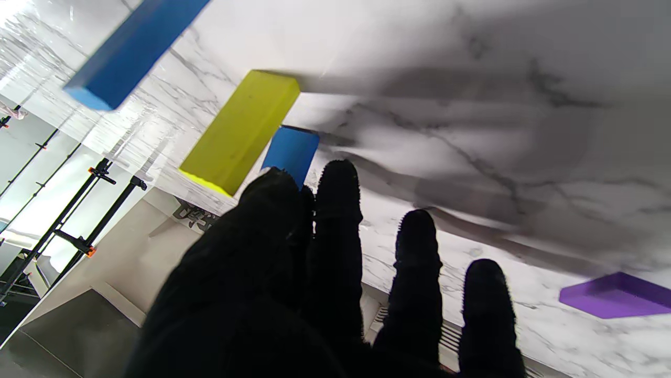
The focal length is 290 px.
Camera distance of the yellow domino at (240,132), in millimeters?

91 mm

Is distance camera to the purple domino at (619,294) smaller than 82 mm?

no

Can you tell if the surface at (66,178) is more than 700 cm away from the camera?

no

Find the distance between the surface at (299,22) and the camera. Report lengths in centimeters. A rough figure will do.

7 cm

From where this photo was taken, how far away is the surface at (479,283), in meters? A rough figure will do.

0.12 m

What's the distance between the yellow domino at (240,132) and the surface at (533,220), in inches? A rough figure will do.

4 in

